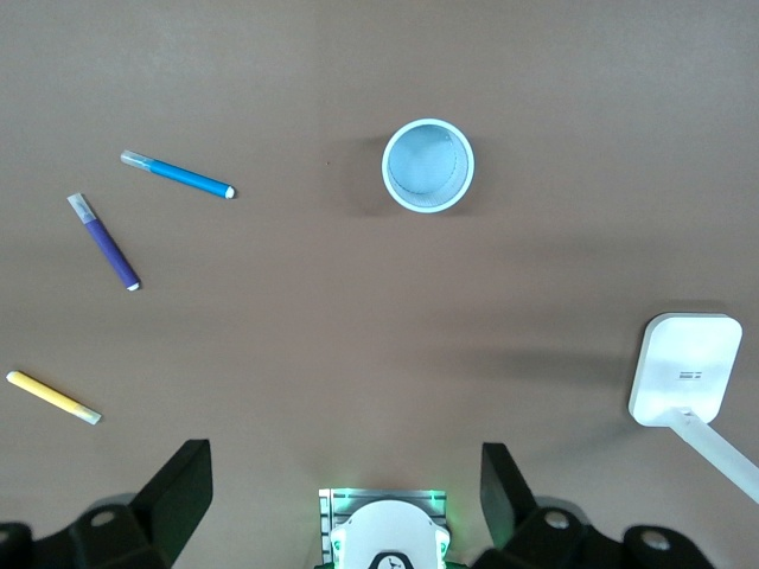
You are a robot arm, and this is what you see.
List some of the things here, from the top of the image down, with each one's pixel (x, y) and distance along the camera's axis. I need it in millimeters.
1. light blue cup: [427, 165], 537 mm
2. blue marker: [223, 190], 547 mm
3. purple marker: [83, 210], 558 mm
4. yellow marker: [17, 378], 637 mm

